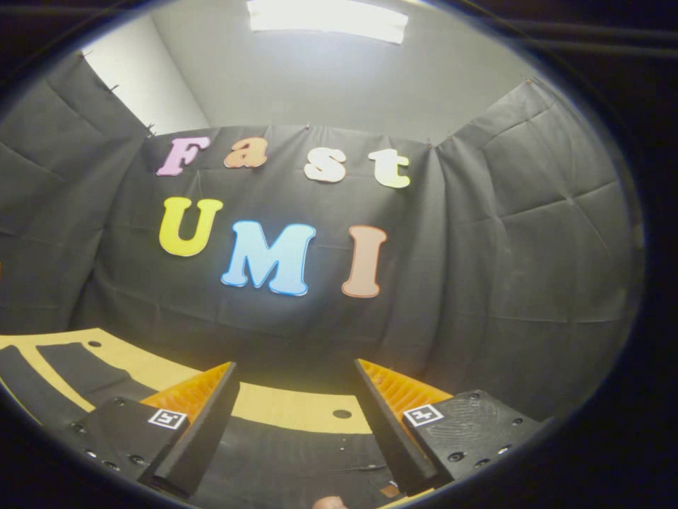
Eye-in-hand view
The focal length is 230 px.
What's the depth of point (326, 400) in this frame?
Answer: 535 mm from the camera.
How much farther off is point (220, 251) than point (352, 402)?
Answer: Point (220, 251) is farther by 152 mm.
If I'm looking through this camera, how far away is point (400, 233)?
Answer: Maybe 841 mm.
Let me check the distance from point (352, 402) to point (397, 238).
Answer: It's about 650 mm.
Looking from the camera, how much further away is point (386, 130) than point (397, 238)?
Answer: About 981 mm further away.
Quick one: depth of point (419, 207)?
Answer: Around 870 mm.
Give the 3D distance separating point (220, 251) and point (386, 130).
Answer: Straight line: 1937 mm.
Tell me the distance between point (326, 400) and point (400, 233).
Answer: It's about 695 mm.
